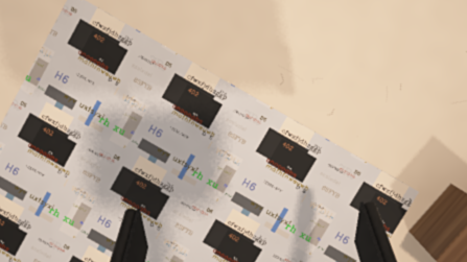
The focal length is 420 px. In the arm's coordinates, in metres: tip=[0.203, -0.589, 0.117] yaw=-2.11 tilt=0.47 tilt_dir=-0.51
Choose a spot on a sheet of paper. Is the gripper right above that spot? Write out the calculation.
Sheet of paper: at (194, 184)
Where the gripper would land: (251, 174)
Error right in the picture ~ -0.030 m
Error up in the picture ~ -0.004 m
Picture right, in the arm's axes = (cos(yaw), sin(yaw)) = (cos(-2.11), sin(-2.11)) = (-0.513, -0.858)
Picture up, in the arm's axes = (-sin(yaw), cos(yaw)) = (0.858, -0.513)
Move = error right * picture right + error up * picture up = -0.030 * (-0.513, -0.858) + (-0.004) * (0.858, -0.513) = (0.012, 0.028) m
Goal = tip + move = (0.203, -0.589) + (0.012, 0.028) = (0.215, -0.561) m
Length of the move = sqrt(0.012**2 + 0.028**2) = 0.030 m
Lined up (within 0.02 m)? 0.030 >= 0.02, so no
